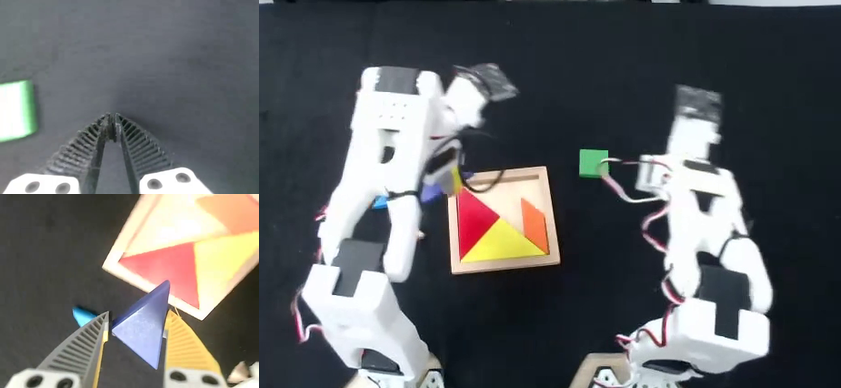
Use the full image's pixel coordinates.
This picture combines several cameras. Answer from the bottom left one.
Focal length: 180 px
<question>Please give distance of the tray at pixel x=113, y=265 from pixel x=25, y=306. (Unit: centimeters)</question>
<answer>Roughly 11.0 centimeters in a straight line.</answer>
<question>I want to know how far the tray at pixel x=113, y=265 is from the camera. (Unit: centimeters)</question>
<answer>It's roughly 18.3 centimeters from the lens.</answer>
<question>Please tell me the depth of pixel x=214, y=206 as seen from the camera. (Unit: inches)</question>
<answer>Looks like 6.3 inches.</answer>
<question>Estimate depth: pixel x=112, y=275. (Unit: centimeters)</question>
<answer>Somewhere near 18.5 centimeters.</answer>
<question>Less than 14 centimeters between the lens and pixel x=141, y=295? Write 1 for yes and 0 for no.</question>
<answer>0</answer>
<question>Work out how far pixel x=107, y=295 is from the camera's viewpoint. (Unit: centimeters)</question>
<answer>That's 19.4 centimeters.</answer>
